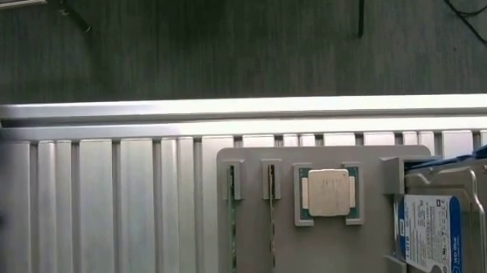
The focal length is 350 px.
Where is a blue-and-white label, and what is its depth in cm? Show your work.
Position in the image: (430, 239)
Endpoints: (428, 195), (430, 271)
Size in pixels = √((430 − 428)² + (271 − 195)²) = 76 px
Real size ≈ 5.7 cm
Distance from the camera = focal length × real size / size in pixels = 350 × 5.7 / 76 = 26.2 cm
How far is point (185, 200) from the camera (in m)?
0.335
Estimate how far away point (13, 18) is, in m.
1.162
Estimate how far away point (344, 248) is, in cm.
32.9
